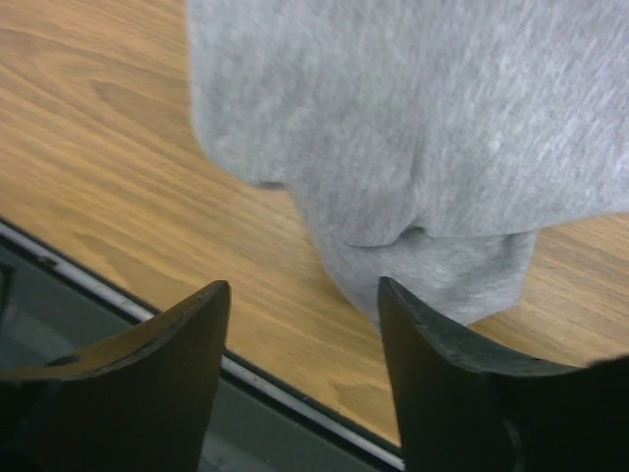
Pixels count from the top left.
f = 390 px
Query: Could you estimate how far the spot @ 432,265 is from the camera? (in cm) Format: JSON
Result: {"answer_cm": 18.8}
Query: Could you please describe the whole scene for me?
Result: A rumpled grey cloth lies on a brown surface, with some folds and overlapping layers. Two dark gripper fingers reach in from the bottom of the view. A dark area with a lighter strip along its edge is visible at the lower left.
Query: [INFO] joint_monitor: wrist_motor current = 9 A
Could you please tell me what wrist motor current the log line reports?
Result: 9 A
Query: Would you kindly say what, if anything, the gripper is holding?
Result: The gripper's fingers are apart and do not appear to be holding anything.
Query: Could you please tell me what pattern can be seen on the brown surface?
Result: Wood grain
